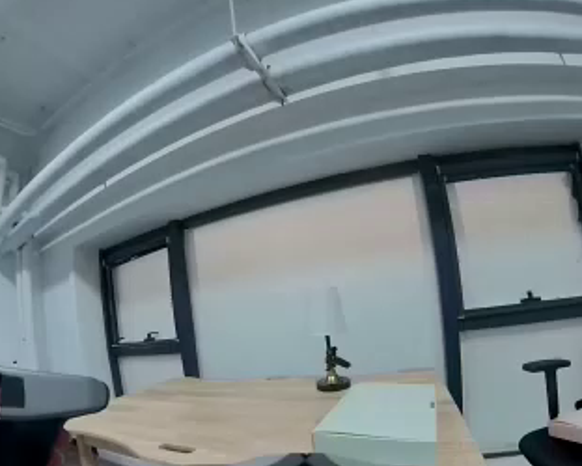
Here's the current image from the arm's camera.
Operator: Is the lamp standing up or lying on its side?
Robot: The lamp is standing upright.
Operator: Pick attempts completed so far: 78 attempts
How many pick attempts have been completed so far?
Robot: 78 attempts
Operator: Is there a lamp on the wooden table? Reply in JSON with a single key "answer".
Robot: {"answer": "yes"}
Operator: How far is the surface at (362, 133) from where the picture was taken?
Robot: 1.30 m
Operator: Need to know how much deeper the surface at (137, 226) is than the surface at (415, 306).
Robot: 0.62 m
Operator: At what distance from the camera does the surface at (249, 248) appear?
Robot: 1.75 m
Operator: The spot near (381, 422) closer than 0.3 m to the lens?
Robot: nope
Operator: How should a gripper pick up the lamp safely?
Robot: Grip it gently by its dark stem or base rather than the shade, and keep it upright.
